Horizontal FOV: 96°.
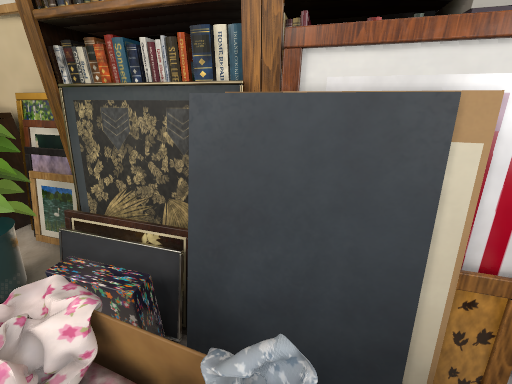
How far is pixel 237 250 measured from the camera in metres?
0.732

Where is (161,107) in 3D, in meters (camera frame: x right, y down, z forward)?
(-0.322, -0.288, 0.786)

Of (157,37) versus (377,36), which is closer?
(377,36)

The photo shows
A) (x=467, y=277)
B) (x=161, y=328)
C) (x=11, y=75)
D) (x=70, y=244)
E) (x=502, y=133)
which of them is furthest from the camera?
(x=11, y=75)

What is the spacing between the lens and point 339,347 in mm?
690

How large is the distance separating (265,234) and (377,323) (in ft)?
1.306

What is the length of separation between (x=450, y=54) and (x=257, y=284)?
2.555 ft

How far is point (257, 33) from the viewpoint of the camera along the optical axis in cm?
64.7

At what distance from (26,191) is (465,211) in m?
2.449

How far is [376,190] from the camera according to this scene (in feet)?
1.960

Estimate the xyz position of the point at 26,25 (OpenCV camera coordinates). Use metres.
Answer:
(-0.832, -0.603, 0.837)

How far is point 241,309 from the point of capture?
0.761 m

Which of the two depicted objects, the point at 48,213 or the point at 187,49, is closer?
the point at 187,49

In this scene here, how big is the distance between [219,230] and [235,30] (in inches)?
24.02

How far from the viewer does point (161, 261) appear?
874 millimetres

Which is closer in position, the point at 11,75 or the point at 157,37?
the point at 157,37

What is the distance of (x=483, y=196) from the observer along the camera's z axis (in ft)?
1.871

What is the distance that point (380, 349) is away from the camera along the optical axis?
2.159ft

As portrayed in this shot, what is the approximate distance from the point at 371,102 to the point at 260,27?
367 millimetres

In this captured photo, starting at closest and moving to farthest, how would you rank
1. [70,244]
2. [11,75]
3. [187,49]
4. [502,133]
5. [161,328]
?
[502,133] < [187,49] < [161,328] < [70,244] < [11,75]

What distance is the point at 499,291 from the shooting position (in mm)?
575

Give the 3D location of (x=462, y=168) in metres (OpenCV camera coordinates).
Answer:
(0.489, -0.056, 0.547)

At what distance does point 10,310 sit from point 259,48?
873 millimetres
